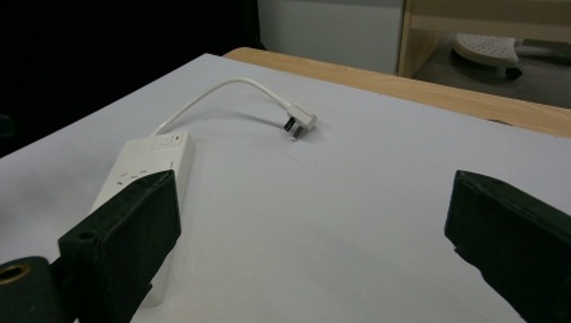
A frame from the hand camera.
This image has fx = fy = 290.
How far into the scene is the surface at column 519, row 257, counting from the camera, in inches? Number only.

2.7

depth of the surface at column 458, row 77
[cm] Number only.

151.1

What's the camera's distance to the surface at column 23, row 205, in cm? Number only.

35.0

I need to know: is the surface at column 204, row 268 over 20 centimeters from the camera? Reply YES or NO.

YES

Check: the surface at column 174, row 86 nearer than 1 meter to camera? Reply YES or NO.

YES

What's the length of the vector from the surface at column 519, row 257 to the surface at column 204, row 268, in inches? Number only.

9.2

